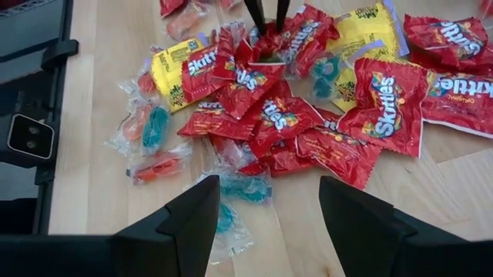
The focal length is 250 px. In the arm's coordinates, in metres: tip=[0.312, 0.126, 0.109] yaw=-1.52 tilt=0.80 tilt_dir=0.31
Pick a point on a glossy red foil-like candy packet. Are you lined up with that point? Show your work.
Glossy red foil-like candy packet: at (457, 103)
Where the gripper would land if it went straight down: (294, 215)
Error right in the image ≈ 0.148 m
Error up in the image ≈ 0.089 m
Image right, in the arm's axes = (cos(yaw), sin(yaw)) = (cos(-1.52), sin(-1.52)) = (0.051, -0.999)
Image up, in the arm's axes = (-sin(yaw), cos(yaw)) = (0.999, 0.051)
Move = error right × image right + error up × image up = 0.148 × (0.051, -0.999) + 0.089 × (0.999, 0.051) = (0.096, -0.143) m
New position = tip + move = (0.312, 0.126) + (0.096, -0.143) = (0.408, -0.017) m
Length of the move = √(0.096² + (-0.143)²) = 0.172 m
Lined up (within 0.02 m)? 0.172 ≥ 0.02, so no
